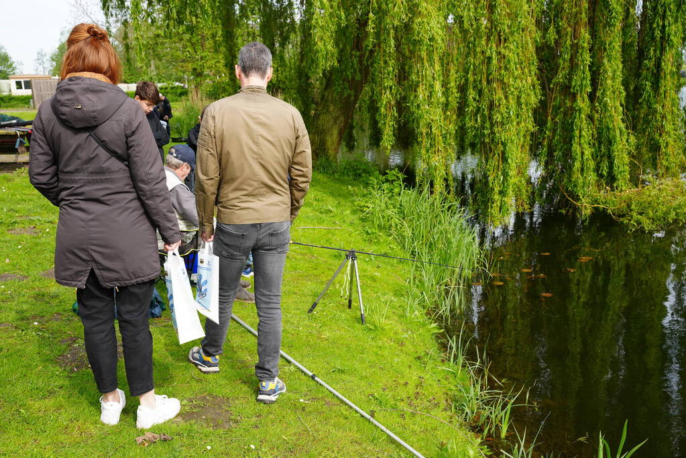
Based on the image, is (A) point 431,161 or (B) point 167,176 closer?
(B) point 167,176

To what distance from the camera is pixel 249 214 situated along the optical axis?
324cm

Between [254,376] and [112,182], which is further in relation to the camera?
[254,376]

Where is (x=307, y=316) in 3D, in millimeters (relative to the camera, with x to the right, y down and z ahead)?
(-322, 797, 5418)

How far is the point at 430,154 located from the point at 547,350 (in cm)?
370

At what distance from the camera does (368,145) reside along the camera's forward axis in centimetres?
1344

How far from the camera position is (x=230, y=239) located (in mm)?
3305

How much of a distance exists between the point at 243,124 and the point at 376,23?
6322 millimetres

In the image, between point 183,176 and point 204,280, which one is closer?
point 204,280

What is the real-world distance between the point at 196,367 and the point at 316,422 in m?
0.95

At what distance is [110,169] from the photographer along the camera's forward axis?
2766 mm

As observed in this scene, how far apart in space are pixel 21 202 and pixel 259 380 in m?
5.82

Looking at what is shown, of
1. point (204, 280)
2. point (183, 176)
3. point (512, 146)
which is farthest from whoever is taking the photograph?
point (512, 146)

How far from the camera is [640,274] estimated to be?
8.18 meters

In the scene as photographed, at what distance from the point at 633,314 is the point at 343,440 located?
15.8 feet

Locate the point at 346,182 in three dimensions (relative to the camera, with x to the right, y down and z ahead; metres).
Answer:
(0.06, -0.86, 11.12)

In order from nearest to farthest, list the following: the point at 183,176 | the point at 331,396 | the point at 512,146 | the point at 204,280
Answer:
1. the point at 204,280
2. the point at 331,396
3. the point at 183,176
4. the point at 512,146

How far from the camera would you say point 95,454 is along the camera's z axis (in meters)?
3.03

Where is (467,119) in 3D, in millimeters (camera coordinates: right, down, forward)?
(1797, -1593, 8656)

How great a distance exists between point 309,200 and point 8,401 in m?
6.75

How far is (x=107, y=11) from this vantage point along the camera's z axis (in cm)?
932

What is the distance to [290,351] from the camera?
464 centimetres

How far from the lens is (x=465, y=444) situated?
410 cm
